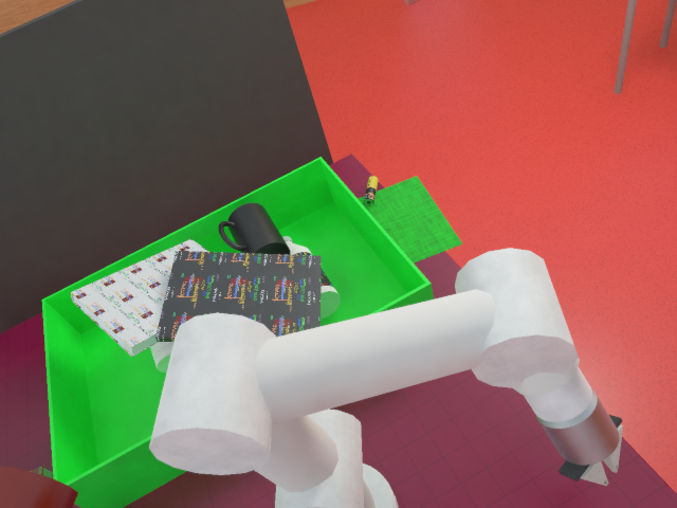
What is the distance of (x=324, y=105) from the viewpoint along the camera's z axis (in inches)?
107.52

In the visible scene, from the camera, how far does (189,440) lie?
40.4 centimetres

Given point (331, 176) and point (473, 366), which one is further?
point (331, 176)

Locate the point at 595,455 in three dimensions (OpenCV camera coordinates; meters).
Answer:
(0.262, 0.206, 0.554)

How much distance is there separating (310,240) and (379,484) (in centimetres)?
51.4

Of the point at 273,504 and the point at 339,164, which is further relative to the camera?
the point at 339,164

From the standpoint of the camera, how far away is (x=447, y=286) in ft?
3.048

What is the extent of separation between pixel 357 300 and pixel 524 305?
0.479 m

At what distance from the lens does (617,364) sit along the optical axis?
1.493 meters

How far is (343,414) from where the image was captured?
59.5cm

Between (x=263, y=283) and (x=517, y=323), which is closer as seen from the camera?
(x=517, y=323)

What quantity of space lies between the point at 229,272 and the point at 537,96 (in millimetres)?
1951

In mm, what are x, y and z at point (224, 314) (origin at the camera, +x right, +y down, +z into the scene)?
(-99, 53, 456)

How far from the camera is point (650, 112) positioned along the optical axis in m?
2.121

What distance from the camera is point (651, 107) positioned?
2.140 metres

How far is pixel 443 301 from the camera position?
509 millimetres

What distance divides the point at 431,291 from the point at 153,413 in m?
0.510
